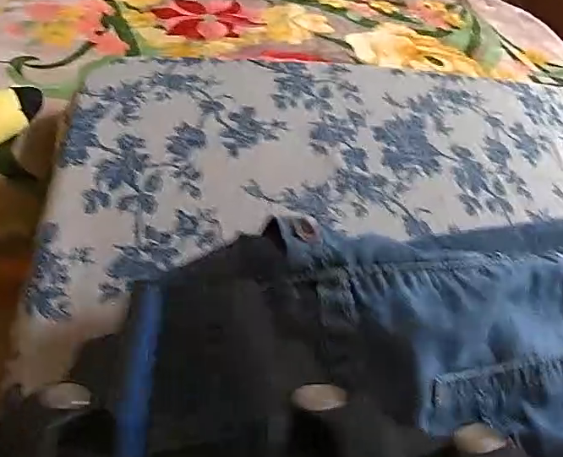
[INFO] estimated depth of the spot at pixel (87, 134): 12.1 inches
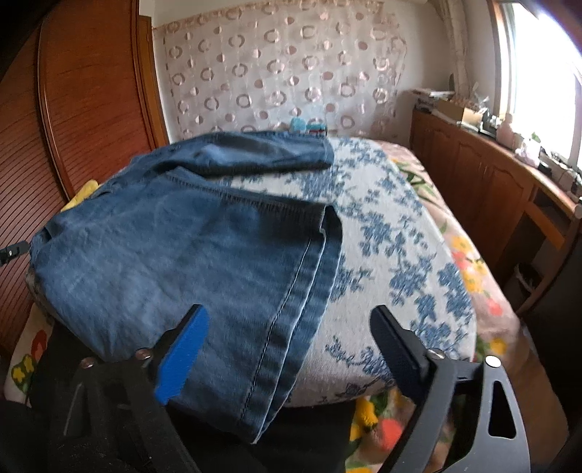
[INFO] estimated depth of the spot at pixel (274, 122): 73.7 inches
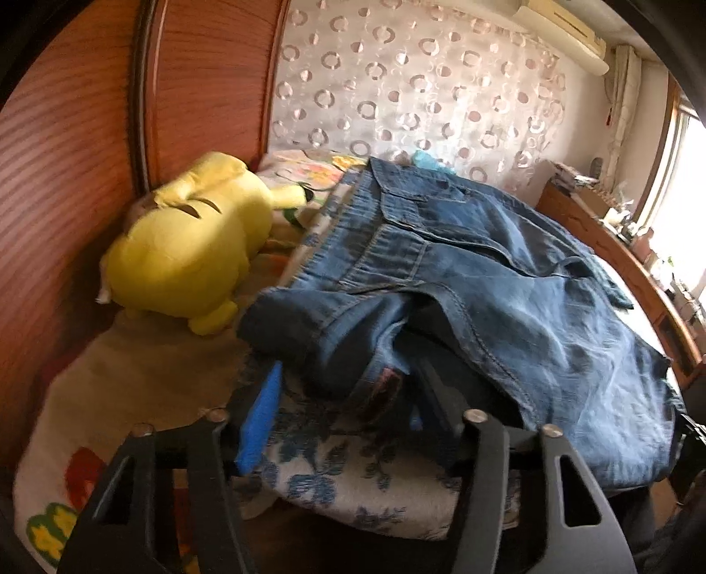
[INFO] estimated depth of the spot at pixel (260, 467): 4.1 inches
